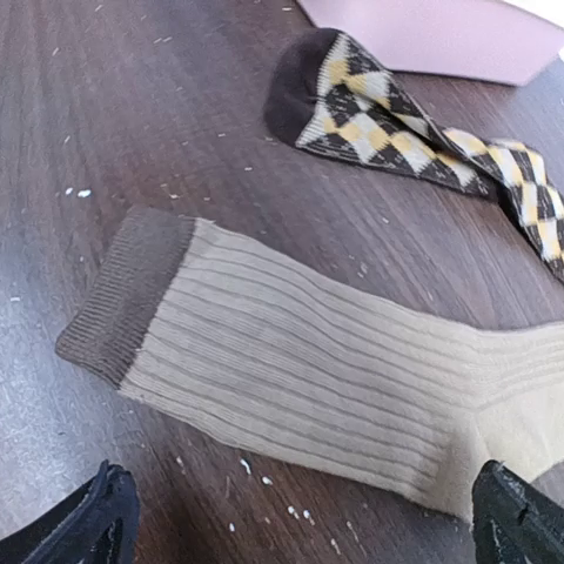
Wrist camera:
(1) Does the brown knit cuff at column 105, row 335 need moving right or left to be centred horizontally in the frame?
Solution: right
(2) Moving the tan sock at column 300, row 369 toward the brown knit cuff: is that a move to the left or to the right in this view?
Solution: left
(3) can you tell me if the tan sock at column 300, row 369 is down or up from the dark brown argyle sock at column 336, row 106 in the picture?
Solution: down
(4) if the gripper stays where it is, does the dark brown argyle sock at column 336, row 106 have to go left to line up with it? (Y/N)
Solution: Y
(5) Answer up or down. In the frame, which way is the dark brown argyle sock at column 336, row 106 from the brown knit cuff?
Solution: up
